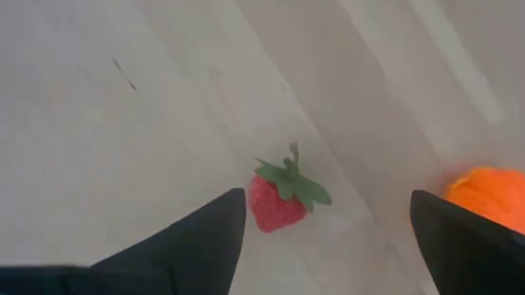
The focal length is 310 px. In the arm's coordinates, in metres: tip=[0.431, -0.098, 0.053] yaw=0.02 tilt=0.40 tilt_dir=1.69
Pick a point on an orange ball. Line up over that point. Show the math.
Orange ball: pixel (503, 204)
Spot straight below the gripper: (327, 194)
Offset right in the image: about 0.081 m
Offset up in the image: about -0.002 m
Image right, in the arm's axes = (cos(yaw), sin(yaw)) = (cos(0.02), sin(0.02)) = (1.000, 0.020)
Image up, in the arm's axes = (-sin(yaw), cos(yaw)) = (-0.020, 1.000)
Move = offset right * image right + offset up * image up = 0.081 * (1.000, 0.020) + (-0.002) * (-0.020, 1.000) = (0.081, 0.000) m
Goal = tip + move = (0.431, -0.098) + (0.081, 0.000) = (0.512, -0.098) m
Distance to move = sqrt(0.081^2 + 0.000^2) = 0.081 m
Lined up before the move (within 0.02 m)? 0.081 >= 0.02, so no
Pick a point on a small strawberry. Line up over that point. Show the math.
Small strawberry: pixel (277, 200)
Spot straight below the gripper: (327, 194)
Offset right in the image: about -0.025 m
Offset up in the image: about -0.001 m
Image right, in the arm's axes = (cos(yaw), sin(yaw)) = (cos(0.02), sin(0.02)) = (1.000, 0.020)
Image up, in the arm's axes = (-sin(yaw), cos(yaw)) = (-0.020, 1.000)
Move = offset right * image right + offset up * image up = -0.025 * (1.000, 0.020) + (-0.001) * (-0.020, 1.000) = (-0.025, -0.002) m
Goal = tip + move = (0.431, -0.098) + (-0.025, -0.002) = (0.406, -0.100) m
Distance to move = sqrt((-0.025)^2 + (-0.002)^2) = 0.025 m
Lined up before the move (within 0.02 m)? 0.025 >= 0.02, so no
